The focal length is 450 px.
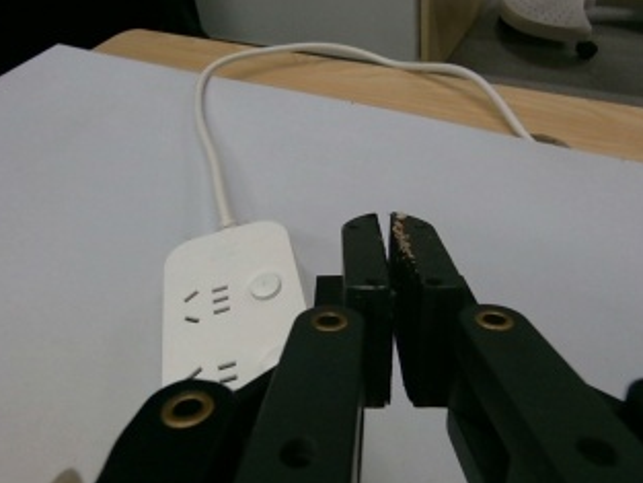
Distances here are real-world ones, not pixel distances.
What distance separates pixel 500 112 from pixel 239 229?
0.238m

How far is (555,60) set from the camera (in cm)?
161.5

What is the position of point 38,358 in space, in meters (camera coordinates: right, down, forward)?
(-0.154, 0.064, 0.251)

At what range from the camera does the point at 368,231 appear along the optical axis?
101 mm

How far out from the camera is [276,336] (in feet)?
0.652

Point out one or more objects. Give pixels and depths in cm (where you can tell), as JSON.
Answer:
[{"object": "cable", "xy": [204, 128]}, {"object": "strip", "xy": [224, 305], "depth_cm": 21.4}]

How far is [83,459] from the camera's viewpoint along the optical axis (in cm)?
20.7

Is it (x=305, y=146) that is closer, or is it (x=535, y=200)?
(x=535, y=200)

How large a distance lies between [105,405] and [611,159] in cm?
34.1

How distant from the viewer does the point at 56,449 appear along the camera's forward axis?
0.213 m

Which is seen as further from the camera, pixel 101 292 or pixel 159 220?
pixel 159 220

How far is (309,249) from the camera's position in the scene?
27.7cm

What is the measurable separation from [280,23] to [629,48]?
1304 millimetres

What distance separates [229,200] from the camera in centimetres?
32.3

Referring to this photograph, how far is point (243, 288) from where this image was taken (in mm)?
220

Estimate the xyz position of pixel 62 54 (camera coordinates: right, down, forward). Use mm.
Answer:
(-330, -240, 588)

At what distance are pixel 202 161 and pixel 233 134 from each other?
0.040m

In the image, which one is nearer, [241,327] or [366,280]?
[366,280]
